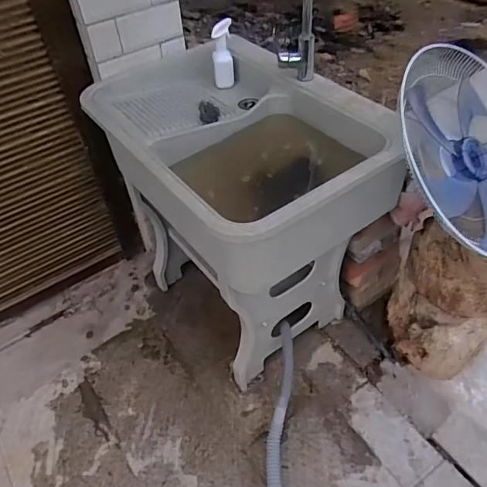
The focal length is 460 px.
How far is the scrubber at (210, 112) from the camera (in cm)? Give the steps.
Opposite edges: (208, 100), (208, 124)
Actual size ≈ 6.2 cm
Apparent size = 124 − 100 = 24 px
Depth = focal length × actual size ÷ apparent size = 460 × 6.2 ÷ 24 = 118.8 cm
